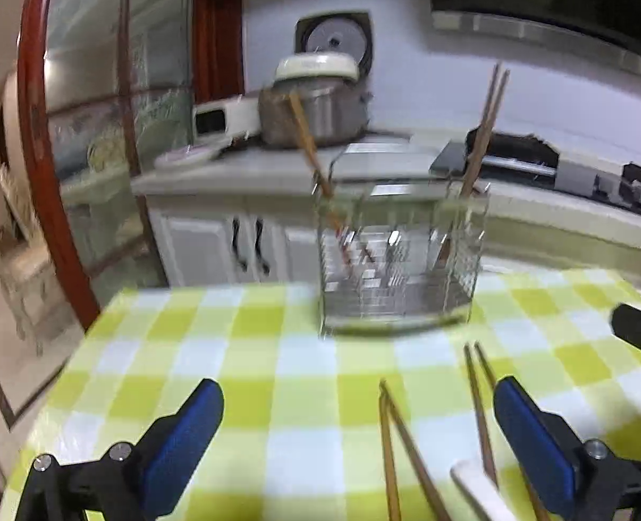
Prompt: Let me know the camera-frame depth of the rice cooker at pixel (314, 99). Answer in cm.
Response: About 71.5 cm

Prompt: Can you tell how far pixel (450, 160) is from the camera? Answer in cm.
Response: About 60.0 cm

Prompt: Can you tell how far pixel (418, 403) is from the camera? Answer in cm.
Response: About 24.2 cm

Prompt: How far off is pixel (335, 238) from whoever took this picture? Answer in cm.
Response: About 26.9 cm

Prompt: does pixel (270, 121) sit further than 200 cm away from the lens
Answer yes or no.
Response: No

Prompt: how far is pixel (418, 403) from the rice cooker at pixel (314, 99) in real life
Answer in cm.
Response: About 69.6 cm

